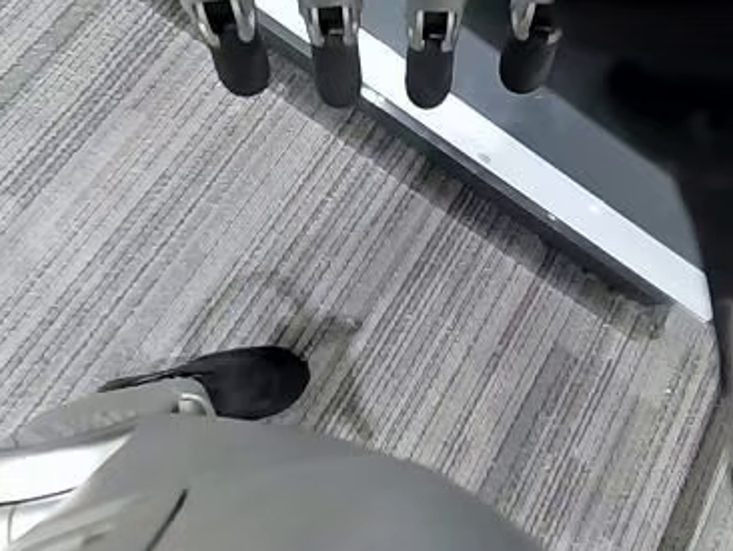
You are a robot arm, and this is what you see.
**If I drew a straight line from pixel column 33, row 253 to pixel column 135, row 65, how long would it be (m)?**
Around 0.207 m.

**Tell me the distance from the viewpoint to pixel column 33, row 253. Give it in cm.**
I'd estimate 59.8 cm.

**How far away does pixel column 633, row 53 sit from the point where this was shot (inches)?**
I'd say 1.9 in.

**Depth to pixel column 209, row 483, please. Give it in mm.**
The depth is 140 mm.

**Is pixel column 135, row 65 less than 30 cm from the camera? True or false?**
false

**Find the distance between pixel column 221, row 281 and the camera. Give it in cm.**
62.3 cm or so.

